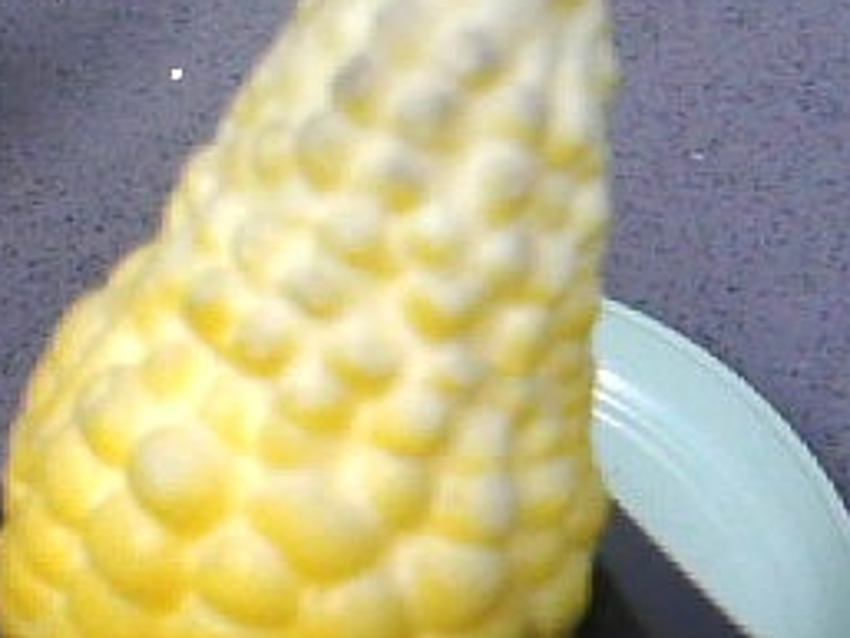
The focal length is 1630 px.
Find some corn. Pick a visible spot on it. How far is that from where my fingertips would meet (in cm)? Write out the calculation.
Where the fingertips would meet: pixel (276, 592), depth ≈ 12.0 cm
Corn: pixel (296, 543), depth ≈ 9.1 cm
Forward = object depth - fingertip depth = 9.1 - 12.0 = -2.9 cm
Right of the fingertips ≈ 0.1 cm
Down from the fingertips ≈ -1.0 cm
Distance = sqrt(forward^2 + right^2 + down^2) = sqrt((-2.9)^2 + 0.1^2 + (-1.0)^2) = 3.1 cm
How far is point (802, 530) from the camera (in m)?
0.406
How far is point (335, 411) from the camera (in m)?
0.091
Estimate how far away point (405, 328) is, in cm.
9.0
